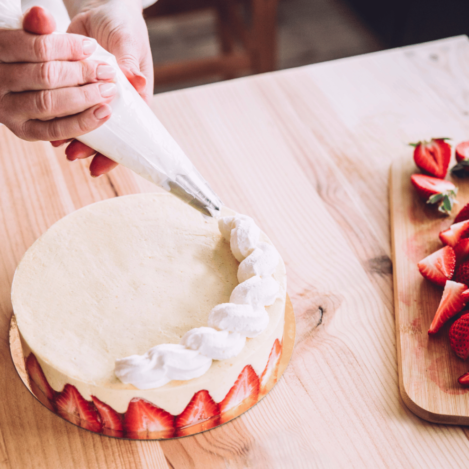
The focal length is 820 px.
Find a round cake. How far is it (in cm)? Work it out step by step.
Pixel: (150, 316)
Endpoints: (15, 316), (283, 318)
Size in pixels = √((283 - 15)² + (318 - 316)²) = 268 px
True size ≈ 19.1 cm
Distance = focal length × true size / size in pixels = 820 × 19.1 / 268 = 58.4 cm
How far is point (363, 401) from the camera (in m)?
0.60
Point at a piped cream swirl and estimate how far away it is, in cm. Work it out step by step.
Pixel: (220, 316)
Endpoints: (153, 387), (274, 248)
Size in pixels = √((274 - 153)² + (387 - 248)²) = 184 px
True size ≈ 12.5 cm
Distance = focal length × true size / size in pixels = 820 × 12.5 / 184 = 55.7 cm
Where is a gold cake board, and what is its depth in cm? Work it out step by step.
Pixel: (282, 365)
Endpoints: (16, 368), (289, 358)
Size in pixels = √((289 - 16)² + (368 - 358)²) = 273 px
True size ≈ 20.8 cm
Distance = focal length × true size / size in pixels = 820 × 20.8 / 273 = 62.5 cm
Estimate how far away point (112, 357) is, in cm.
55.6
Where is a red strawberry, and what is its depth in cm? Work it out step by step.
Pixel: (240, 395)
Endpoints: (222, 423), (255, 371)
Size in pixels = √((255 - 222)² + (423 - 371)²) = 62 px
True size ≈ 4.4 cm
Distance = focal length × true size / size in pixels = 820 × 4.4 / 62 = 58.2 cm
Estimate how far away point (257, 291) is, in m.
0.58
